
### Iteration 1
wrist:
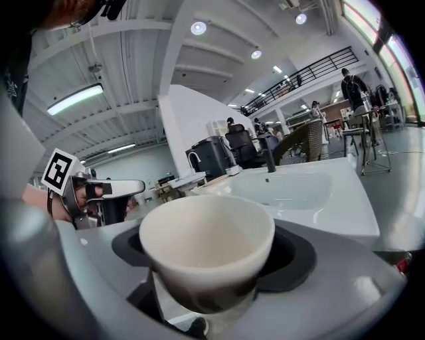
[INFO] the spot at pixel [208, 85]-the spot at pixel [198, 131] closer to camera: the spot at pixel [198, 131]
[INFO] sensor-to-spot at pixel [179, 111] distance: 9.2ft
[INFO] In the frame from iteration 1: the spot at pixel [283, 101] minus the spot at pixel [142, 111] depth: 5.3ft
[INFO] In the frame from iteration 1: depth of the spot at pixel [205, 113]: 10.7ft

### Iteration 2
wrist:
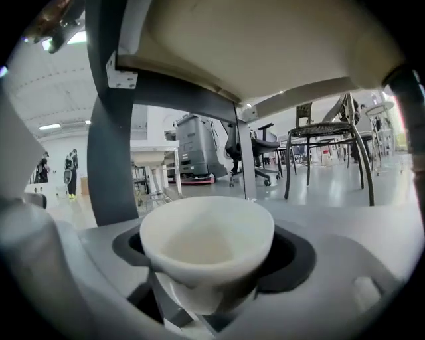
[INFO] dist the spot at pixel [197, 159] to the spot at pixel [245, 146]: 3.4ft
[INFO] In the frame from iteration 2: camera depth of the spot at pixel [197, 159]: 4.3ft
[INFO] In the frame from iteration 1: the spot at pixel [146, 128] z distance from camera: 11.1ft
